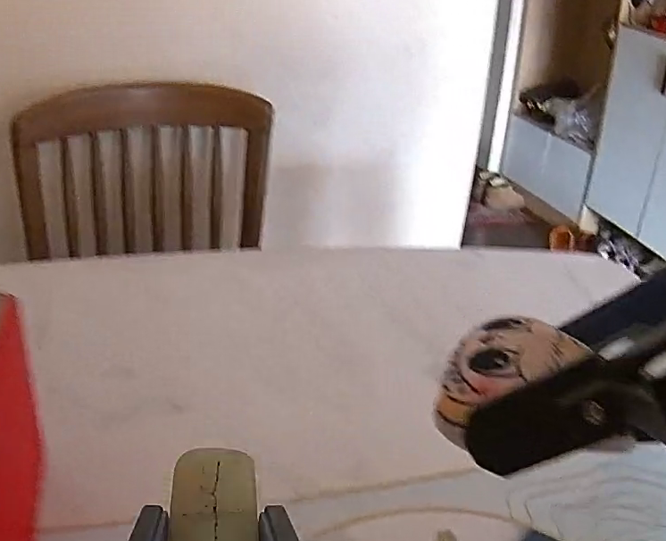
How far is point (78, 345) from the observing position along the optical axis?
455 millimetres

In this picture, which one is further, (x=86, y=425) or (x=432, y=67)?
(x=432, y=67)

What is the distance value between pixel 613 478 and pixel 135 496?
12.08 inches

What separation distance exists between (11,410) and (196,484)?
0.176 meters

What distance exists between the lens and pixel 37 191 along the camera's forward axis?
1052mm

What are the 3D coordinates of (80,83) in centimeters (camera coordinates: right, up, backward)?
(-43.5, 34.6, -110.6)

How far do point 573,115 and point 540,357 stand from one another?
2.925 metres

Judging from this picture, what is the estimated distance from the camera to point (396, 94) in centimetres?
136.2

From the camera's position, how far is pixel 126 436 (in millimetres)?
380

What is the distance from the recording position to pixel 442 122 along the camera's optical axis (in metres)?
1.437

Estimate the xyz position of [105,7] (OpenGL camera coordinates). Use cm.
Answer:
(-37.5, 47.3, -106.3)

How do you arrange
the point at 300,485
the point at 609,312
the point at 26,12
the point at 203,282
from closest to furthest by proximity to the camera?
the point at 609,312 < the point at 300,485 < the point at 203,282 < the point at 26,12

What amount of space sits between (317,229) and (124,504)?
1128 millimetres

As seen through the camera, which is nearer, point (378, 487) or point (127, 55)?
point (378, 487)

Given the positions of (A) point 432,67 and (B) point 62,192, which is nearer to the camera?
(B) point 62,192

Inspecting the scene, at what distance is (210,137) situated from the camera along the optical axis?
46.65 inches

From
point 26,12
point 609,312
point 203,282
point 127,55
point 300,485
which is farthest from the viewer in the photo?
point 127,55

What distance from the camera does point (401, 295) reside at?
0.584 meters

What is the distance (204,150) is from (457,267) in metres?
0.686

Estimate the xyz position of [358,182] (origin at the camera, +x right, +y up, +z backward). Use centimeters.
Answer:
(5.7, 18.8, -142.4)

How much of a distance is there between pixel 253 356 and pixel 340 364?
0.063m

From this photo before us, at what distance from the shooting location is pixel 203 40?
1.162m

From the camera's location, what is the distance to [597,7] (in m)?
2.874
